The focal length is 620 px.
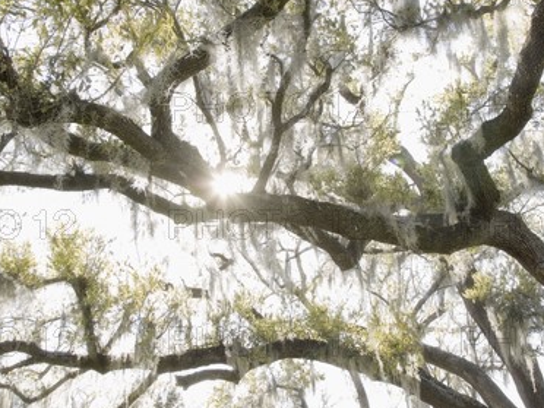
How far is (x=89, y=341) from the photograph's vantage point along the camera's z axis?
5.86m

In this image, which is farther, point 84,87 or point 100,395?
point 100,395

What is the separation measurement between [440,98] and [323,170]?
6.79ft

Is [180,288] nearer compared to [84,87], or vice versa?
[84,87]

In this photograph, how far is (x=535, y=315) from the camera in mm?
6388

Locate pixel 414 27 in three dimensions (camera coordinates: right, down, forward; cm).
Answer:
(129, -160, 543)

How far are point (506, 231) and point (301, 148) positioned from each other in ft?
6.74

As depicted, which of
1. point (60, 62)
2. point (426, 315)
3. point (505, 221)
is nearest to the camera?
point (60, 62)

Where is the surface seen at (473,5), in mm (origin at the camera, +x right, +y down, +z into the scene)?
(1830, -1810, 5408)

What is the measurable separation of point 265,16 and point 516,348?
4.42m

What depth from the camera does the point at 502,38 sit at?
17.8 ft

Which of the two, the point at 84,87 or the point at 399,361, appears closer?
the point at 84,87

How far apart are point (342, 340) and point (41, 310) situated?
296 centimetres

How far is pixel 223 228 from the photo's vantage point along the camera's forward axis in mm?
5282

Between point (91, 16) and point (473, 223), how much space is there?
137 inches

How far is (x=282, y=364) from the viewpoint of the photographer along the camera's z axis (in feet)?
24.2

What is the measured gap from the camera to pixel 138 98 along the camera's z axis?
4385 mm

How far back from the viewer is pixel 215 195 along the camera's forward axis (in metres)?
4.71

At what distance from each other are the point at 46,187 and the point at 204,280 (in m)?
2.66

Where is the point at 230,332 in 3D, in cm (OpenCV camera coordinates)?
(-42, 131, 644)

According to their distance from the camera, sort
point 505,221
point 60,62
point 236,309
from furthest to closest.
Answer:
point 236,309 > point 505,221 > point 60,62

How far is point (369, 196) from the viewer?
5.54m

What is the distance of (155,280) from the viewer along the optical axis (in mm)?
6412
